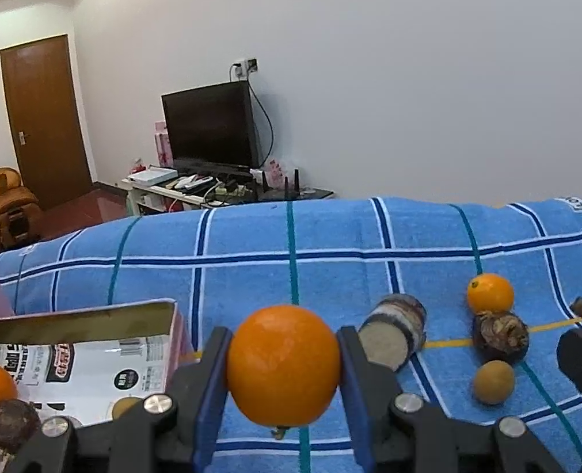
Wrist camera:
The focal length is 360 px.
Who's farther from the camera here, the point at x=305, y=103 or the point at x=490, y=130?
(1) the point at x=490, y=130
(2) the point at x=305, y=103
Answer: (2) the point at x=305, y=103
Order the point at x=299, y=18 and the point at x=119, y=202 by distance to the camera: which is closest?
(1) the point at x=119, y=202
(2) the point at x=299, y=18
Answer: (2) the point at x=299, y=18
how far the point at x=171, y=450 from the point at x=490, y=130
(1) 0.70 m
(2) 1.29 m
Answer: (2) 1.29 m
Find the depth of the point at x=159, y=48.
(1) 3.56 m
(2) 6.01 m
(3) 2.11 m
(4) 1.25 m
Answer: (3) 2.11 m
Farther one, the point at x=171, y=450 or the point at x=297, y=224?
(1) the point at x=297, y=224
(2) the point at x=171, y=450
Answer: (1) the point at x=297, y=224
